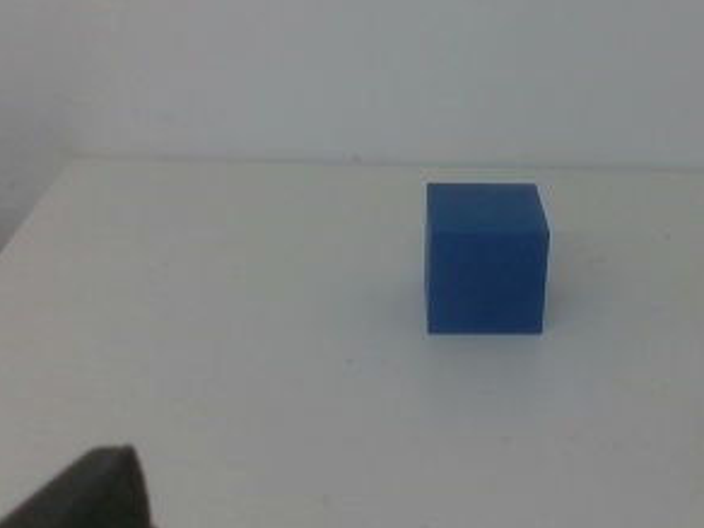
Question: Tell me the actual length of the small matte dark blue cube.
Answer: 0.072 m.

